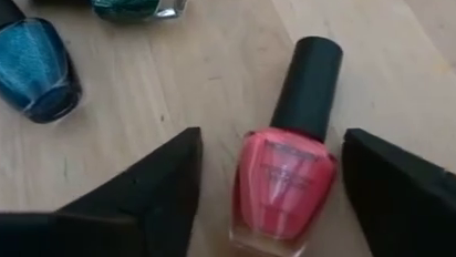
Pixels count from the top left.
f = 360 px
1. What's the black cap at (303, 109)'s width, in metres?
0.013m
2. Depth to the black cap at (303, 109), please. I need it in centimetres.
9.2cm
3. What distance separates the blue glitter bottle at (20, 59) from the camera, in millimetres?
99mm
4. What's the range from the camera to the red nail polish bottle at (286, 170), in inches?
3.3in
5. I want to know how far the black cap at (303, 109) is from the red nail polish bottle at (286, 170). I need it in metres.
0.017m
